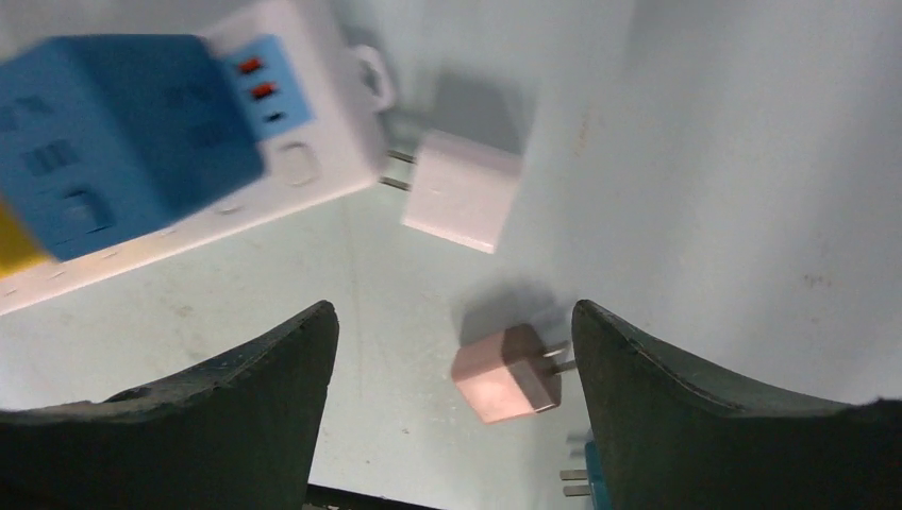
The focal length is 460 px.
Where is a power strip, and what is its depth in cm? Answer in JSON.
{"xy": [310, 159], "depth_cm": 18.9}
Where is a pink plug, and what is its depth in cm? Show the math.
Pixel: (504, 374)
Endpoints: (457, 386), (555, 362)
Apparent size = √((555 - 457)² + (386 - 362)²) = 101 px
True size ≈ 5.1 cm
Depth = focal length · true size / apparent size = 460 · 5.1 / 101 = 23.2 cm
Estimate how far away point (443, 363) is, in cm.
26.4
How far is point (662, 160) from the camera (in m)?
0.193
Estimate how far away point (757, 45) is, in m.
0.168
